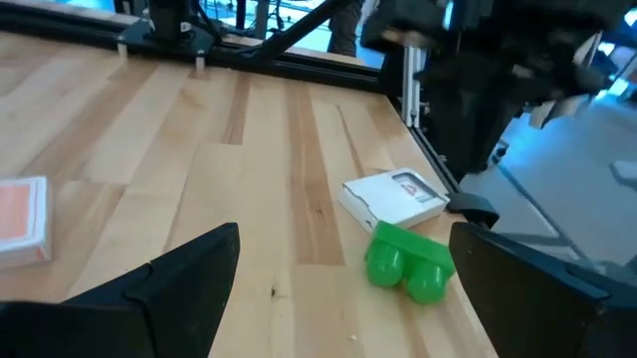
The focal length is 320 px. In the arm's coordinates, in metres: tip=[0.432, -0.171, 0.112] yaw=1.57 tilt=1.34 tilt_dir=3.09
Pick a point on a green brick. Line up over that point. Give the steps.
Green brick: at (409, 264)
Spot straight below the gripper: below the image
Offset right in the image ~ 0.075 m
Offset up in the image ~ 0.081 m
Image right, in the arm's axes = (cos(yaw), sin(yaw)) = (cos(1.57), sin(1.57)) = (0.001, 1.000)
Image up, in the arm's axes = (-sin(yaw), cos(yaw)) = (-1.000, 0.001)
Move = offset right * image right + offset up * image up = 0.075 * (0.001, 1.000) + 0.081 * (-1.000, 0.001) = (-0.081, 0.075) m
Target = tip + move = (0.432, -0.171) + (-0.081, 0.075) = (0.351, -0.096) m
Distance to move = sqrt((-0.081)**2 + 0.075**2) = 0.110 m
Lined up to begin with (within 0.02 m)? 0.110 >= 0.02, so no
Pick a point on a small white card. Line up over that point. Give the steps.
Small white card: at (394, 198)
Spot straight below the gripper: below the image
Offset right in the image ~ 0.077 m
Offset up in the image ~ 0.157 m
Image right, in the arm's axes = (cos(yaw), sin(yaw)) = (cos(1.57), sin(1.57)) = (0.001, 1.000)
Image up, in the arm's axes = (-sin(yaw), cos(yaw)) = (-1.000, 0.001)
Move = offset right * image right + offset up * image up = 0.077 * (0.001, 1.000) + 0.157 * (-1.000, 0.001) = (-0.157, 0.077) m
Target = tip + move = (0.432, -0.171) + (-0.157, 0.077) = (0.275, -0.094) m
Distance to move = sqrt((-0.157)**2 + 0.077**2) = 0.175 m
Lined up to begin with (within 0.02 m)? 0.175 >= 0.02, so no
